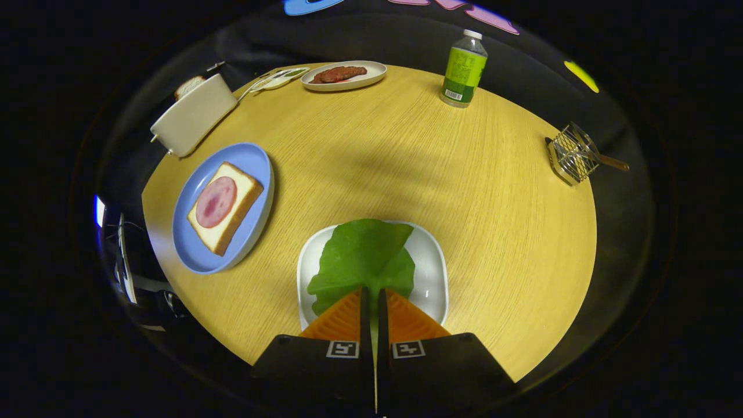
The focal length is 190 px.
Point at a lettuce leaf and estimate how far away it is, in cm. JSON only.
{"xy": [363, 261], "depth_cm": 16.2}
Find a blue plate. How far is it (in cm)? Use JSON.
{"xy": [255, 162], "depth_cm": 22.1}
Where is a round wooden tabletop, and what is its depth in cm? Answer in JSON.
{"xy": [464, 191], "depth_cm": 20.9}
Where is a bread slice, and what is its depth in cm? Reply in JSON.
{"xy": [246, 194], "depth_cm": 19.1}
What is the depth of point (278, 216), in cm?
21.1
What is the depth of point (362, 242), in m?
0.170
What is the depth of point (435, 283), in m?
0.169
